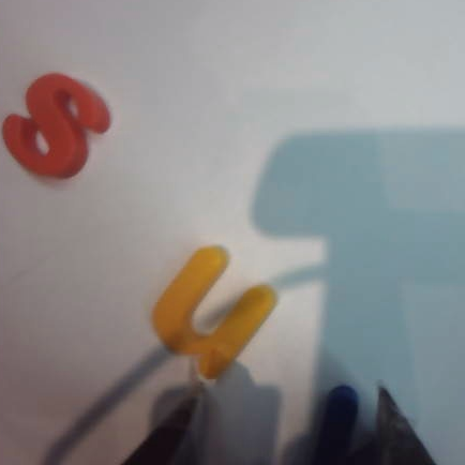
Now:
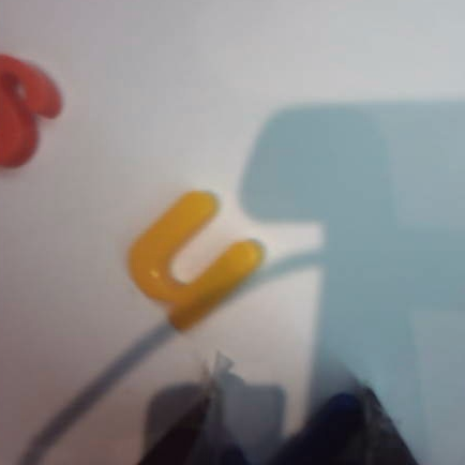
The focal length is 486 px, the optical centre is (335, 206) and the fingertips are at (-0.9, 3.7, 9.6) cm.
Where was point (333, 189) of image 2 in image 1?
[337, 207]
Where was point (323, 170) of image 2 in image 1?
[329, 190]
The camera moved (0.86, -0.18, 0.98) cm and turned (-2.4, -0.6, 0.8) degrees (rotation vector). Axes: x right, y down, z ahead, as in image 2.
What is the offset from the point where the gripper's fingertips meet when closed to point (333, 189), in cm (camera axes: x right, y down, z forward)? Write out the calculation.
Same point in image 1: (337, 207)
Lens distortion: small
Without the rotation = (337, 207) rotated by (2.4, 0.6, -0.8) degrees = (342, 187)
Shift in x = 342 - 333 = 9 px, too small to triangulate
Estimated depth ≈ 10.7 cm
Right of the camera = (x - centre x) · depth / focal length = (333 - 335) · 10.7 / 486 = 0.0 cm
Down from the camera = (y - centre y) · depth / focal length = (189 - 206) · 10.7 / 486 = -0.4 cm
From the fingertips = (right, down, depth) - fingertips = (0.0, -0.4, 10.7) - (-0.9, 3.7, 9.6) = (0.9, -4.1, 1.1) cm
Would closing now pinch that exact spot? no
